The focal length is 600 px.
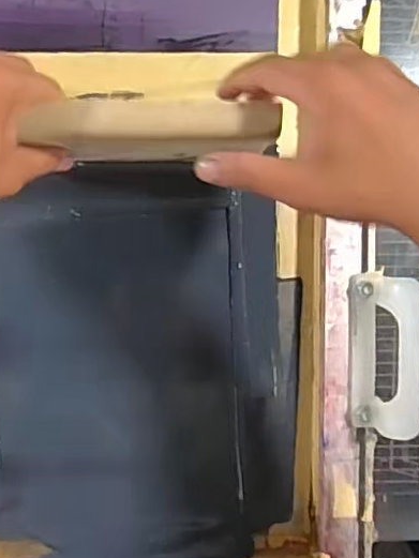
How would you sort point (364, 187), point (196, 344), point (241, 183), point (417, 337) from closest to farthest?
1. point (364, 187)
2. point (241, 183)
3. point (417, 337)
4. point (196, 344)

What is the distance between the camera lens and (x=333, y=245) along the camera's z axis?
0.47 metres

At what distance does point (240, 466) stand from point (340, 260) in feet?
0.61

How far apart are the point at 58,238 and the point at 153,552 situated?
26.7cm

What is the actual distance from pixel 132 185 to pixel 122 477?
0.24 m

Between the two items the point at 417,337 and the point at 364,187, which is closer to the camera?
the point at 364,187

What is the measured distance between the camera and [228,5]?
462 mm

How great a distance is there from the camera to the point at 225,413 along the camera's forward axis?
0.50m

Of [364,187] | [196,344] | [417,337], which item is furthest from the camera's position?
[196,344]

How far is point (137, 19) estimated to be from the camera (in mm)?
457

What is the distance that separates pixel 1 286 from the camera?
1.528ft

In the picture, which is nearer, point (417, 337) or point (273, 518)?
point (417, 337)

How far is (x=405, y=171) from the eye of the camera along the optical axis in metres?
0.29

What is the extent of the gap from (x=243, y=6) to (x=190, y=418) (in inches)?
13.12

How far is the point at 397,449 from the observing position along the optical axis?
20.62 inches

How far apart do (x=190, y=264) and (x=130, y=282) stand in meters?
0.05

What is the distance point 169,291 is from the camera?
1.604 feet

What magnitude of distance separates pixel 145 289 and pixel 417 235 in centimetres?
24.7

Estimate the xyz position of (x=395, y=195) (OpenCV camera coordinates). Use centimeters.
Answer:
(8.8, -4.0, 29.1)

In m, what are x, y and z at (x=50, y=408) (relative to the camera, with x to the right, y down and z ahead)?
(-0.130, 0.105, 0.488)

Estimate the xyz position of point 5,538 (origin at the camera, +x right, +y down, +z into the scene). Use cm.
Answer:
(-16.3, 20.6, 48.0)

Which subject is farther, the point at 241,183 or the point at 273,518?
the point at 273,518

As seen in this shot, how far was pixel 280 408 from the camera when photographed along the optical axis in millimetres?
503
